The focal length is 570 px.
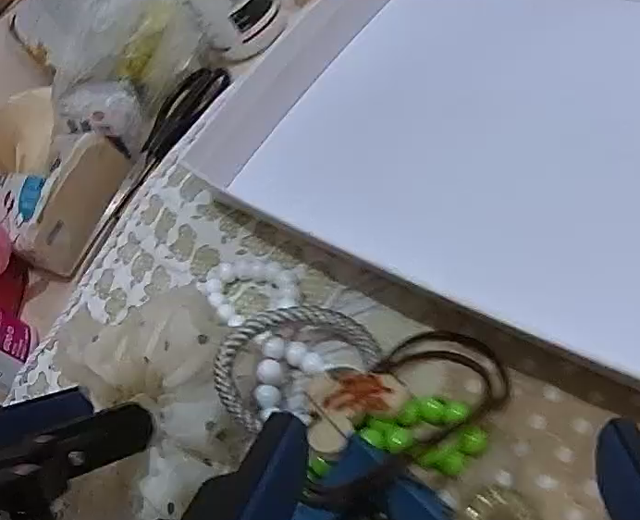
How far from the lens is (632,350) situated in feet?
0.510

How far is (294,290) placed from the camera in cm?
23.4

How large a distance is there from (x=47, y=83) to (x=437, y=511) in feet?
1.459

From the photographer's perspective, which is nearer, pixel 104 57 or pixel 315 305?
pixel 315 305

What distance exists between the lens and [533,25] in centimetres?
25.4

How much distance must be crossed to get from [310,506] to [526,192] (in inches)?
5.43

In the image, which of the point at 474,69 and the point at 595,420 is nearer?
the point at 595,420

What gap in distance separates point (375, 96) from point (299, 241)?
8.7 cm

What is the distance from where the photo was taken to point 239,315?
247 mm

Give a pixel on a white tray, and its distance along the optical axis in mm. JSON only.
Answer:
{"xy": [611, 163], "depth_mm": 192}

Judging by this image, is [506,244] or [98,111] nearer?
[506,244]

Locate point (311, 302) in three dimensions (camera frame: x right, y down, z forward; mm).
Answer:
(-4, 17, 235)

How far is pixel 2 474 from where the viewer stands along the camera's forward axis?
134 millimetres

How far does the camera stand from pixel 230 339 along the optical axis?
0.204 metres

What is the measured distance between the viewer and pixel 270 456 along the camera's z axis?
0.102 m

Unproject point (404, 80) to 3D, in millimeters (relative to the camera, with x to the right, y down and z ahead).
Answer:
(40, -91, 276)

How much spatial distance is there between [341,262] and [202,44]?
0.763ft

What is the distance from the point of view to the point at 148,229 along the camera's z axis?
319 millimetres
